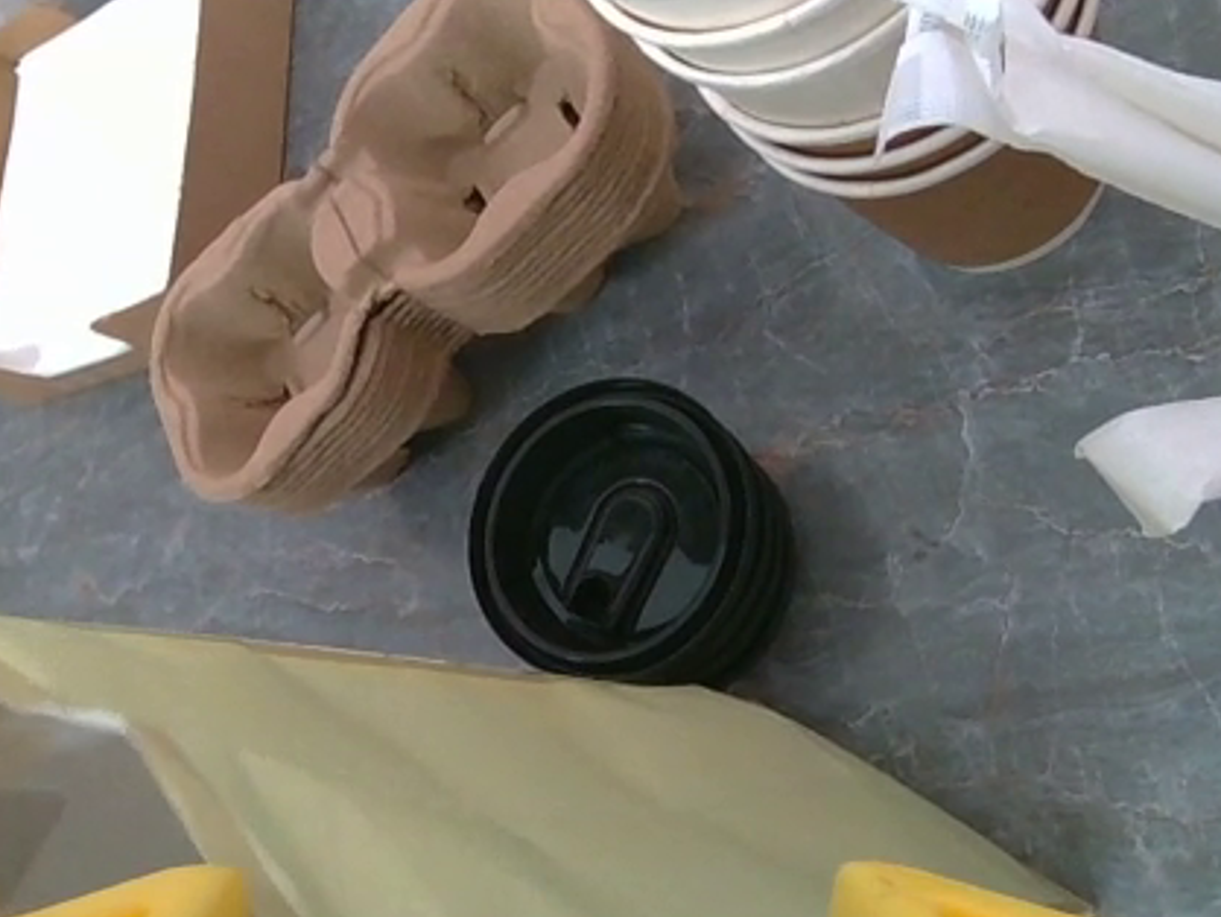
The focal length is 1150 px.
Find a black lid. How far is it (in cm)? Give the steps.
Position in the image: (629, 535)
Edges: (474, 526), (790, 536)
Span in the image = √((790 - 474)² + (536 - 526)²) = 316 px
True span ≈ 9.5 cm
Depth = focal length · true span / span in the image = 1150 · 9.5 / 316 = 34.6 cm
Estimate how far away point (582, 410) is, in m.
0.34
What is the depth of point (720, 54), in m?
0.22
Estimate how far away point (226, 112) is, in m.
0.52
